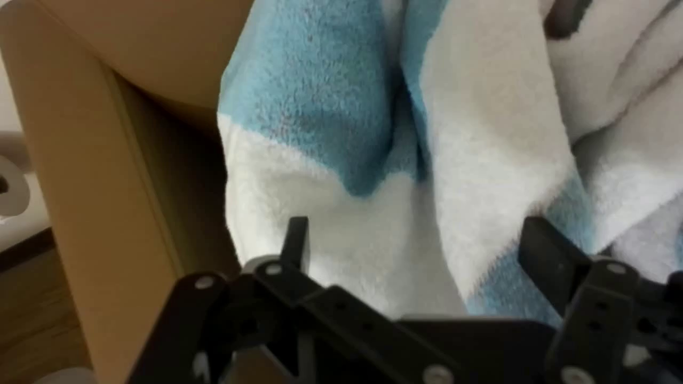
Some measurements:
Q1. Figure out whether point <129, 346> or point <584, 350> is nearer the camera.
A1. Point <584, 350>.

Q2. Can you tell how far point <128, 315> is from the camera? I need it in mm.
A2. 309 millimeters.

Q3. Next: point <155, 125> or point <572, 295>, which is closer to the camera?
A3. Point <572, 295>.

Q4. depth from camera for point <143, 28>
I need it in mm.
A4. 302 millimeters.

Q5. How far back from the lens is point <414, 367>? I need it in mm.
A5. 71 millimeters.

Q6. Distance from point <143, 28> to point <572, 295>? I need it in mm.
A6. 330 millimeters.

